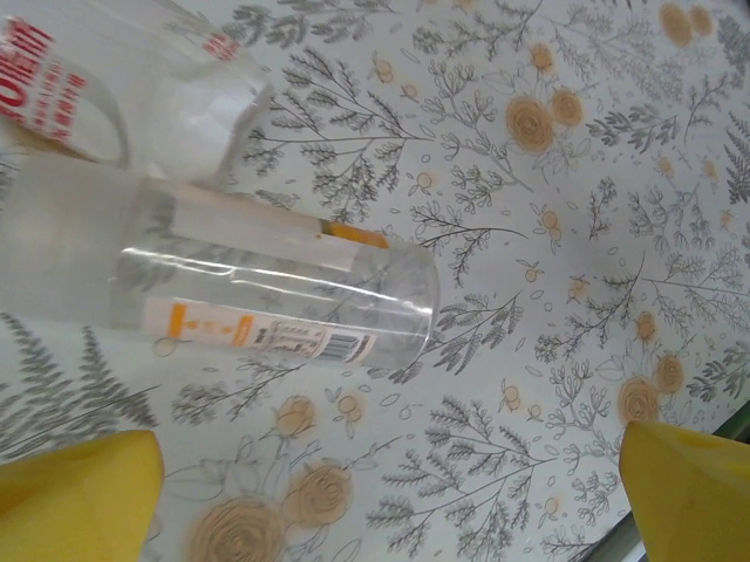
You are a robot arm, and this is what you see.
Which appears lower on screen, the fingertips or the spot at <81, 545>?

the spot at <81, 545>

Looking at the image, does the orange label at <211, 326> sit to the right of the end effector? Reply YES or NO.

NO

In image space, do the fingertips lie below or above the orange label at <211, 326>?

below

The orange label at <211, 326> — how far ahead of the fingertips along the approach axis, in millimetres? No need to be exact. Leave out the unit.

67

